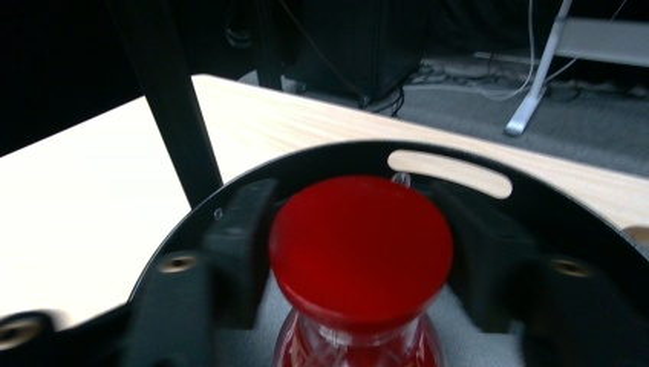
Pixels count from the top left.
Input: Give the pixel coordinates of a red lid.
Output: (360,245)
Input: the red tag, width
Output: I can't answer that: there isn't a red tag in the photo.
